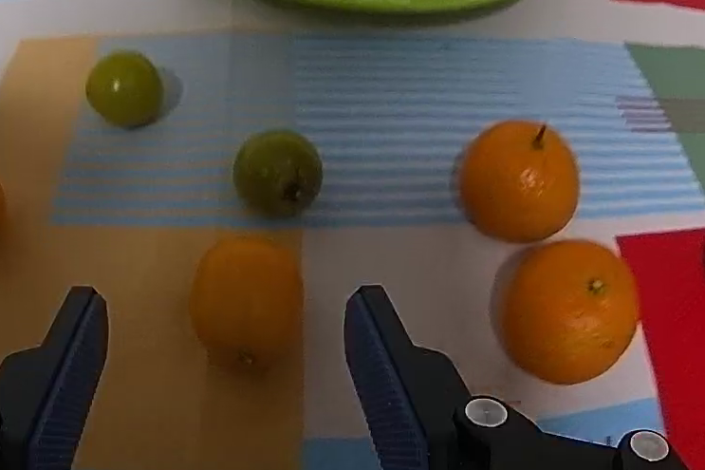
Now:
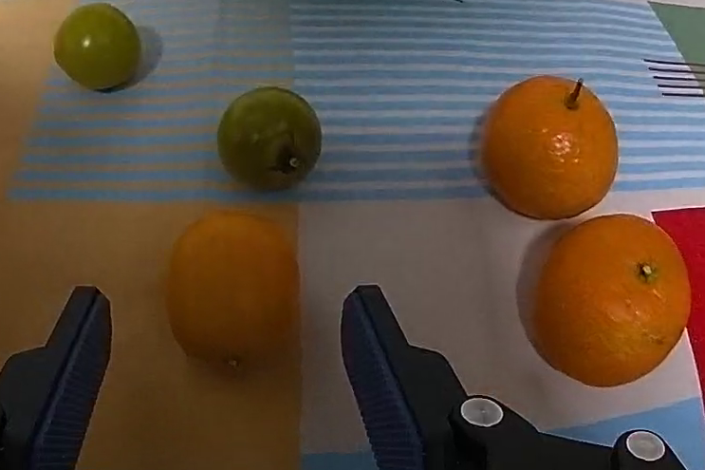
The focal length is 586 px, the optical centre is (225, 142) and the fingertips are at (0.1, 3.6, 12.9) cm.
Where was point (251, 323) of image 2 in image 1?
[264, 326]
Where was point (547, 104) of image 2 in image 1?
[516, 144]
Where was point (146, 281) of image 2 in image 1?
[173, 295]
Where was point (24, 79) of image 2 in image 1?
[56, 115]
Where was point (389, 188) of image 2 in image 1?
[380, 216]
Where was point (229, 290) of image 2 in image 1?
[243, 300]
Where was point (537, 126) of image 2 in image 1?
[507, 164]
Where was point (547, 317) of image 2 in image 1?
[514, 326]
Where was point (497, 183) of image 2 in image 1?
[473, 212]
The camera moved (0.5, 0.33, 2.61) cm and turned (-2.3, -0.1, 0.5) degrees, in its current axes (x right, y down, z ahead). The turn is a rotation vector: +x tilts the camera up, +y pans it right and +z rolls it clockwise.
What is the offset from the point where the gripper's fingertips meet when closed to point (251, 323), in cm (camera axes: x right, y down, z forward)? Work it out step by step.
In image 1: (264, 326)
Lens distortion: too large to triangulate
Depth ~ 11.6 cm
Right of the camera = (x - centre x) * depth / focal length = (251 - 225) * 11.6 / 586 = 0.5 cm
Down from the camera = (y - centre y) * depth / focal length = (323 - 142) * 11.6 / 586 = 3.6 cm
From the fingertips = (right, down, depth) - fingertips = (0.5, 3.6, 11.6) - (0.1, 3.6, 12.9) = (0.4, 0.0, -1.3) cm
Is that point where the fingertips would close? yes
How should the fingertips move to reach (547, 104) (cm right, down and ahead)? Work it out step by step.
In image 1: (516, 144)
Lens distortion: too large to triangulate
Depth ~ 13.3 cm
Right of the camera ~ 8.2 cm
Down from the camera ~ -1.0 cm
From the fingertips = (right, down, depth) - fingertips = (8.2, -1.0, 13.3) - (0.1, 3.6, 12.9) = (8.1, -4.6, 0.4) cm
Is that point where the fingertips would close? no
